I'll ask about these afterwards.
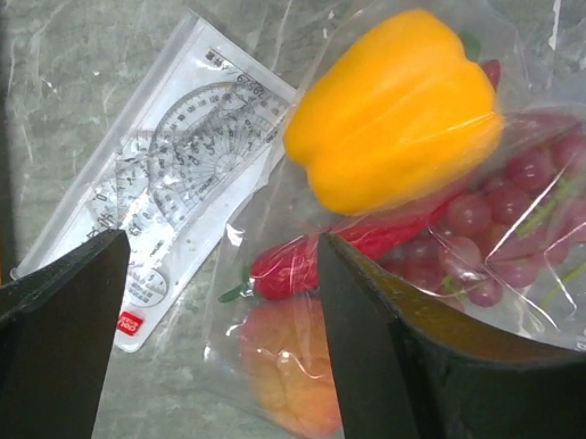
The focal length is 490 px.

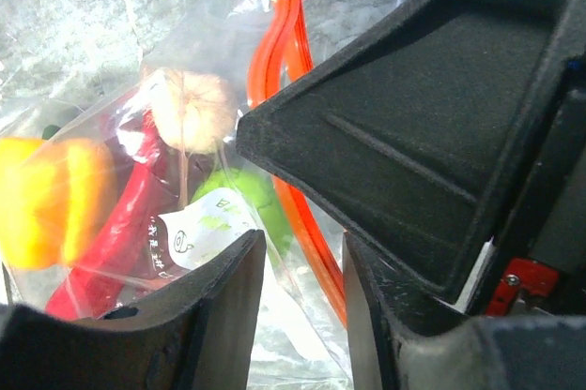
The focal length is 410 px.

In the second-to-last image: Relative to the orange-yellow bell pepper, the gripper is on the left.
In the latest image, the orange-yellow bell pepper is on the left.
